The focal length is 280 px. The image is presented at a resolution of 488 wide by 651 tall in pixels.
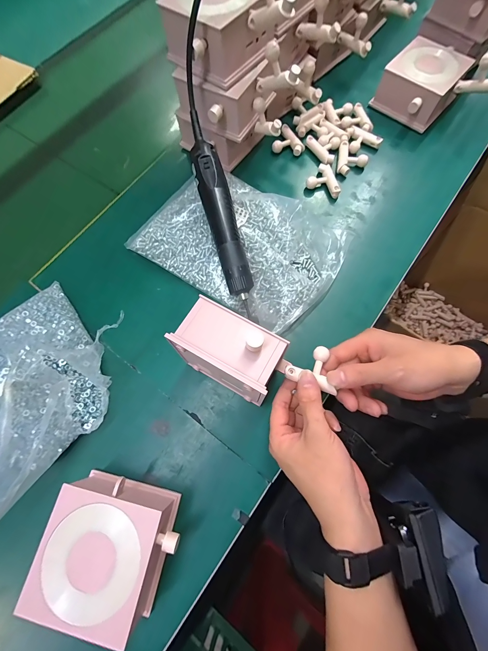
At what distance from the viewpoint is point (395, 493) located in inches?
13.49

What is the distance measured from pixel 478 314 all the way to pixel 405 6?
0.898 metres

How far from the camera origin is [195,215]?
0.401m

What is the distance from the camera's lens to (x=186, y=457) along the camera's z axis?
32.5 cm

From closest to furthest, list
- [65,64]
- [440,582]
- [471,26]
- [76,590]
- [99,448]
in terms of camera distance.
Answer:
[440,582]
[76,590]
[99,448]
[471,26]
[65,64]

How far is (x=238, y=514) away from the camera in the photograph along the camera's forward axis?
303 millimetres

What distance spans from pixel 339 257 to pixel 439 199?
0.204 metres

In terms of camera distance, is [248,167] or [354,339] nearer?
[354,339]

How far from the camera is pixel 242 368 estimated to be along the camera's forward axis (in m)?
0.252

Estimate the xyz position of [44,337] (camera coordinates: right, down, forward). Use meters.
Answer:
(-0.243, 0.015, 0.337)

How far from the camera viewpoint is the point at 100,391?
33.8 cm

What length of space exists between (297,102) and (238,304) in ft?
1.238

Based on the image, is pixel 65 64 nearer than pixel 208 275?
No

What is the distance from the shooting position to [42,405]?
32.1 centimetres

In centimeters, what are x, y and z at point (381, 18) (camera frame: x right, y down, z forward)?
(27.0, -60.3, 54.0)

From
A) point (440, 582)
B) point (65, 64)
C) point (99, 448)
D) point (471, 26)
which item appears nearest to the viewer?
point (440, 582)

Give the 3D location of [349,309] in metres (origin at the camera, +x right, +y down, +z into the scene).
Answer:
(0.144, -0.022, 0.373)

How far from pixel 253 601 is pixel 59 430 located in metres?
0.558

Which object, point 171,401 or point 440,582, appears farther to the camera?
point 171,401

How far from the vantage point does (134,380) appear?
0.356 meters

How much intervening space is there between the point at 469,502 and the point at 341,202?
406 mm

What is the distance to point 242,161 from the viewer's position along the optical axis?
457mm

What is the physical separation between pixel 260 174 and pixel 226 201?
14.8 cm
